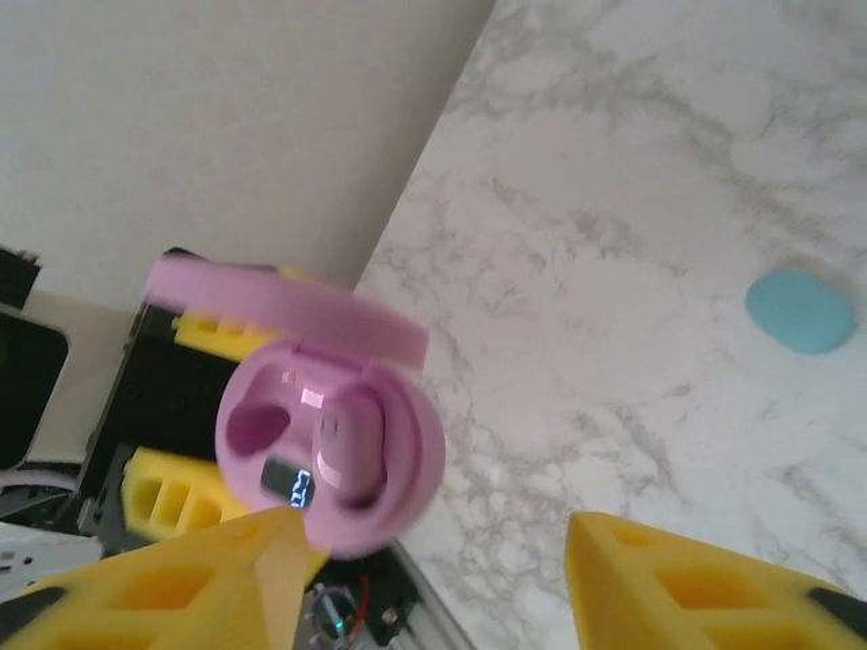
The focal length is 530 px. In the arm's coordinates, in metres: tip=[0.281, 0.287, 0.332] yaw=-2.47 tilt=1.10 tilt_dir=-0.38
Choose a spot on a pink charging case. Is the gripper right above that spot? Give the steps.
Pink charging case: pixel (327, 432)
Spot straight below the gripper: (833, 550)
Gap right in the picture ≈ -0.017 m
Gap up in the picture ≈ 0.017 m
Picture right, in the arm's axes = (cos(yaw), sin(yaw)) = (cos(-2.47), sin(-2.47)) = (-0.783, -0.622)
Picture up, in the arm's axes = (-sin(yaw), cos(yaw)) = (0.622, -0.783)
Move = gap right * picture right + gap up * picture up = -0.017 * (-0.783, -0.622) + 0.017 * (0.622, -0.783) = (0.024, -0.003) m
Goal = tip + move = (0.281, 0.287) + (0.024, -0.003) = (0.305, 0.284) m
Distance to move = sqrt(0.024^2 + (-0.003)^2) = 0.024 m
Lined up (within 0.02 m)? 0.024 >= 0.02, so no
